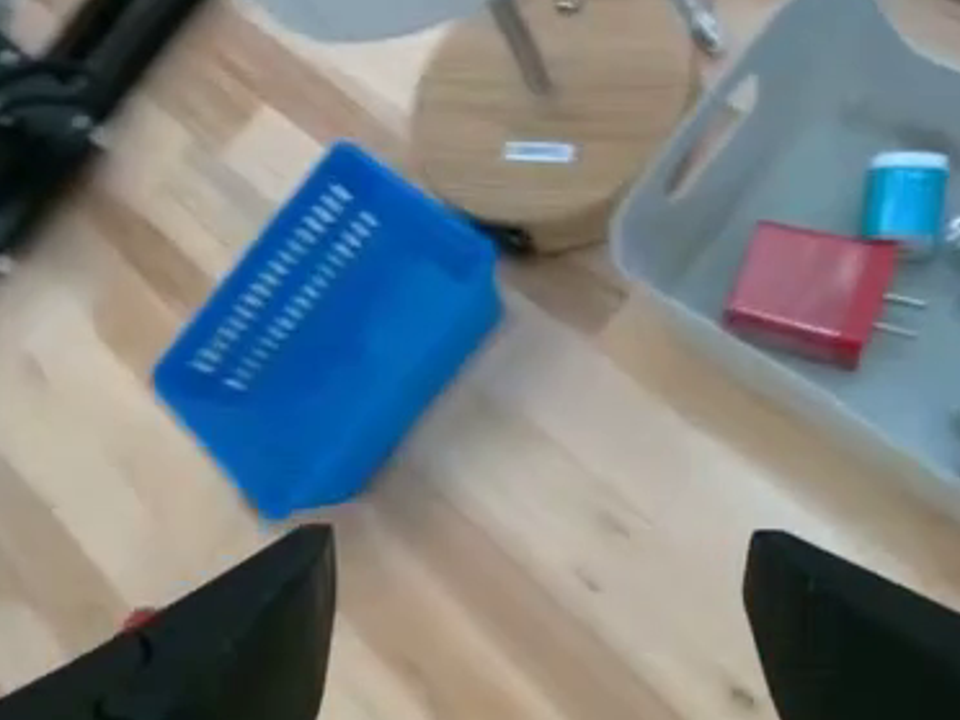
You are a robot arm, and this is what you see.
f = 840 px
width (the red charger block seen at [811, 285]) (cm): 5
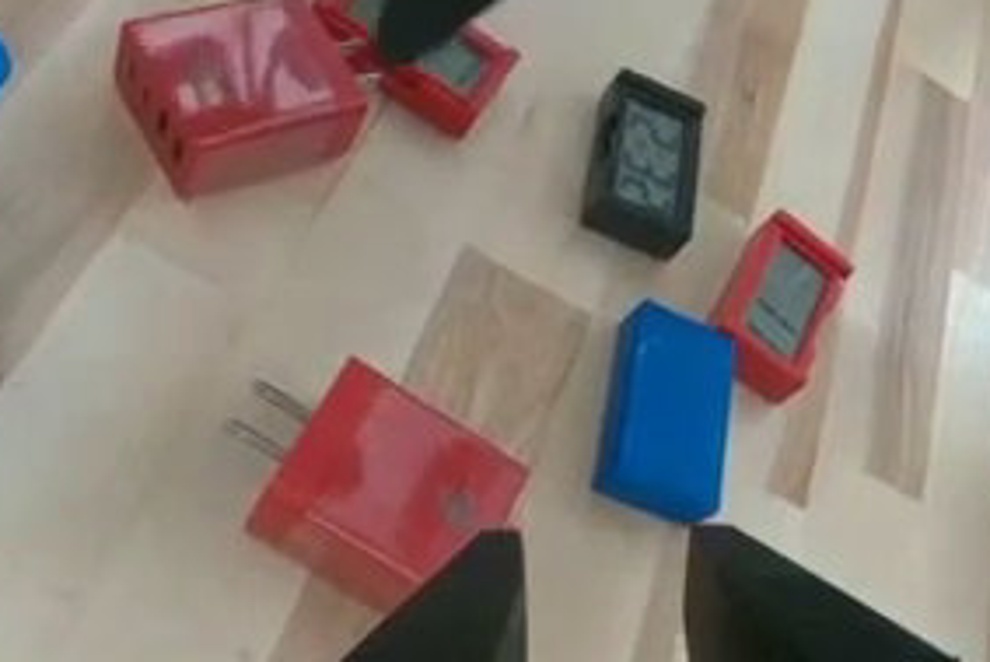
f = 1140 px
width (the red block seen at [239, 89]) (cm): 6
